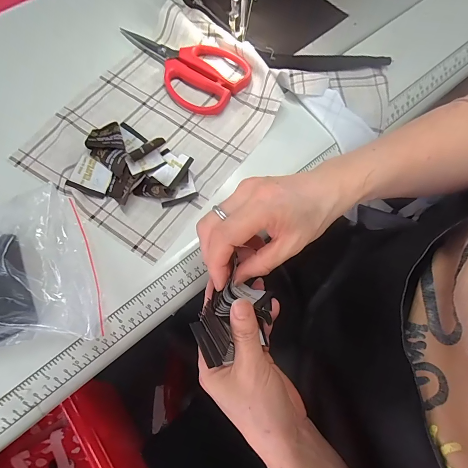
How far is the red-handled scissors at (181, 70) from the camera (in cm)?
37.0
